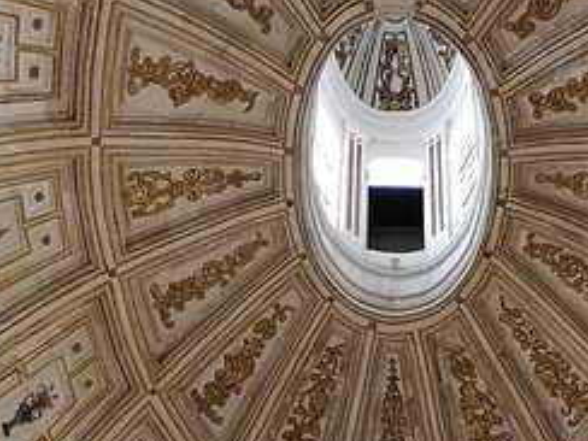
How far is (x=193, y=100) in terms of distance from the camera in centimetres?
2749

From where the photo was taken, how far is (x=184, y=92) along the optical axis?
27.3 meters

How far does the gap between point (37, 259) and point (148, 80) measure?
2999mm

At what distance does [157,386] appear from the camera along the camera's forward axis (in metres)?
28.2

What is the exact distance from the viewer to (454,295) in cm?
2891

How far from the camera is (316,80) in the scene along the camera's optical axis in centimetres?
2829

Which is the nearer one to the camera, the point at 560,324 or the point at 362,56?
the point at 560,324

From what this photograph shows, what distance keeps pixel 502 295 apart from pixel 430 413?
224 centimetres

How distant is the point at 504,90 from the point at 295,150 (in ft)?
11.0

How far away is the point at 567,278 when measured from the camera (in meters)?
28.5

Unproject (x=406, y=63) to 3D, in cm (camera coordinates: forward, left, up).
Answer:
(3493, -211, 296)

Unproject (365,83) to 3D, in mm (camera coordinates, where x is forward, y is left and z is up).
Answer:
(34643, -1328, 2568)

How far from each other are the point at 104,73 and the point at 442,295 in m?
6.49

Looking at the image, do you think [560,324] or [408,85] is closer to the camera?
[560,324]

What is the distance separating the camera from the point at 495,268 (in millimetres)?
28808

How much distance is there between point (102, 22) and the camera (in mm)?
25842

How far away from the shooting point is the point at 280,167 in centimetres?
2844

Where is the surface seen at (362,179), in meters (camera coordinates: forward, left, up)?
(32.93, -1.22, 0.73)

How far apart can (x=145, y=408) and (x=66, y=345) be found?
1743 millimetres

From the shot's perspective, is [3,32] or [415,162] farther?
[415,162]

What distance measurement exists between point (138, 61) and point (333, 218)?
18.9ft
